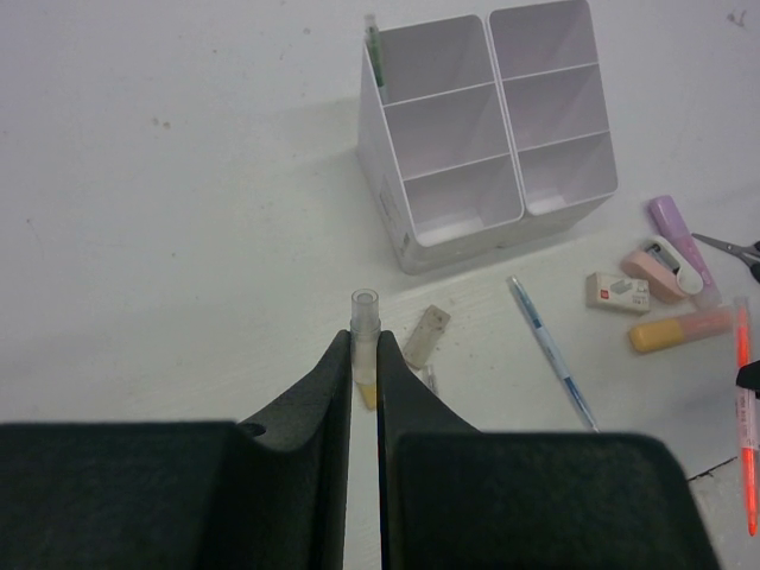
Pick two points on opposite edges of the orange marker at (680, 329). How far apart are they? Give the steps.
Physical size ≈ 2.5 cm
Opposite edges: (678, 316), (684, 344)
Apparent size = sqrt((684 - 678)^2 + (344 - 316)^2) = 29 px
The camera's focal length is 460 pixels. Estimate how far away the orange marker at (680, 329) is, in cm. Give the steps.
Depth = focal length * physical size / apparent size = 460 * 2.5 / 29 = 39.7 cm
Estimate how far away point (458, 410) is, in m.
0.383
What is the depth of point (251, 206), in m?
0.418
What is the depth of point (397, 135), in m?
0.371
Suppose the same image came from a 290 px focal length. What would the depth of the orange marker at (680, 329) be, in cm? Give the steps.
Depth = focal length * physical size / apparent size = 290 * 2.5 / 29 = 25.0 cm
